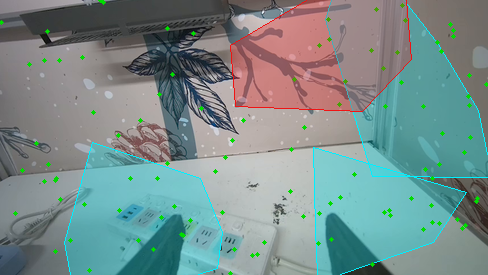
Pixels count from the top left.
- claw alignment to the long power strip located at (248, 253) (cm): left 1 / down 19
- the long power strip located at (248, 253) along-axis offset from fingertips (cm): 9
